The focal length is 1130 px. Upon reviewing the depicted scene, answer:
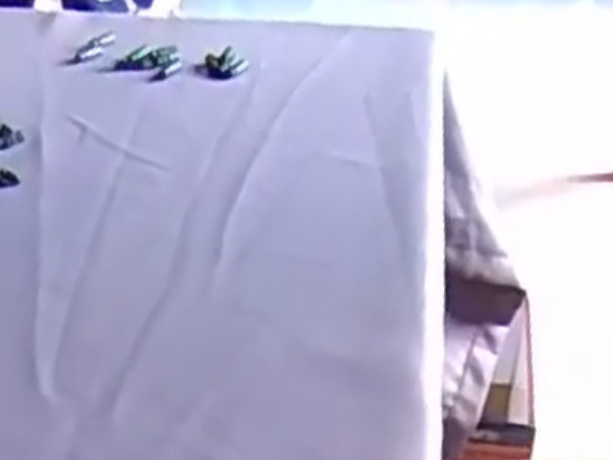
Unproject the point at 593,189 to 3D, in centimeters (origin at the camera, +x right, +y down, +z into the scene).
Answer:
(46.3, -6.6, 191.3)

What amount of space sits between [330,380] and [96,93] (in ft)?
1.289

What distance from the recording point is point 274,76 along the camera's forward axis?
91.0cm

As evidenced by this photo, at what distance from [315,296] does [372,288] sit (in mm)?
34

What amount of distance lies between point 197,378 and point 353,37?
0.484 meters

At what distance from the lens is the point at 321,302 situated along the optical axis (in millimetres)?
616

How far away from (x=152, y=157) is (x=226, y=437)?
0.944 ft

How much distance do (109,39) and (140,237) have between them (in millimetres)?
324

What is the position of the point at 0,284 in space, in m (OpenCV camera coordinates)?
(-0.170, 0.030, 0.611)

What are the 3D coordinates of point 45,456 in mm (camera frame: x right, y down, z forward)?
(-119, 103, 502)

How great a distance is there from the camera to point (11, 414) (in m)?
0.522

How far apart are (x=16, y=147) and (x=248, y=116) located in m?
0.173

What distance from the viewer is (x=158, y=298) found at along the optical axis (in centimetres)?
60.4

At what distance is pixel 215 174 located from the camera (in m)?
0.745

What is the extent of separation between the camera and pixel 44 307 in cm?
59.6

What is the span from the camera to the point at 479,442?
42.69 inches

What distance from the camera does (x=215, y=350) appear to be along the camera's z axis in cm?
56.7

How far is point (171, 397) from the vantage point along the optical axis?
21.15 inches
